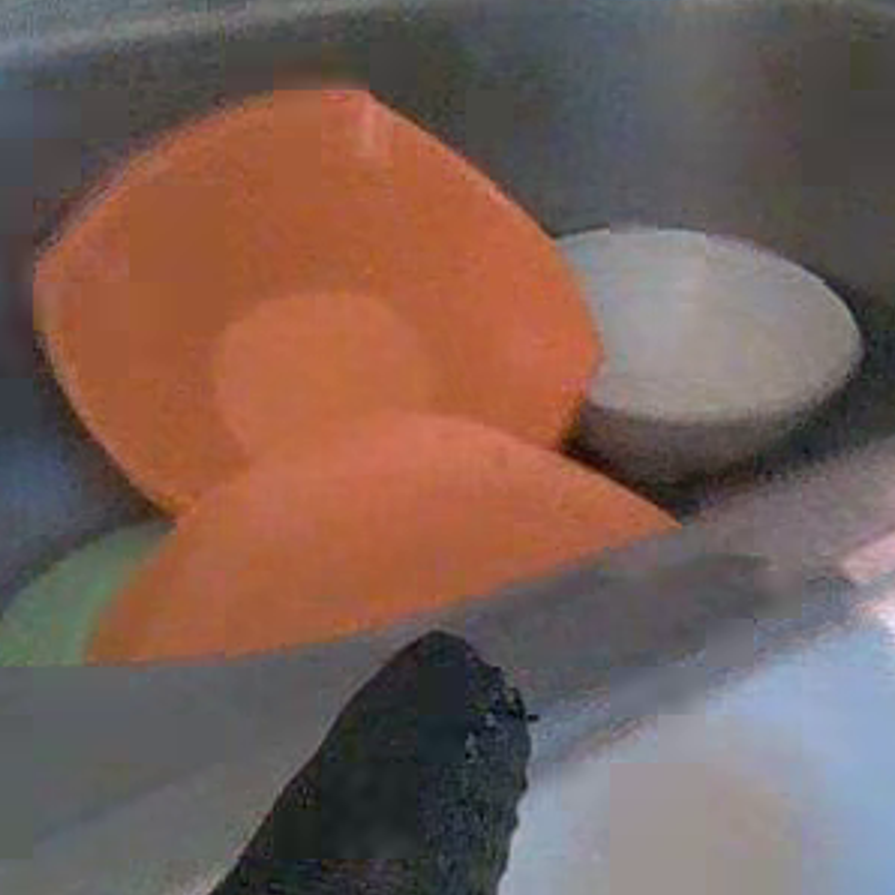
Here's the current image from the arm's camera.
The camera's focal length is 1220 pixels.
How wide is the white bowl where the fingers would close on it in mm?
114
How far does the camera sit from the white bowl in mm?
515
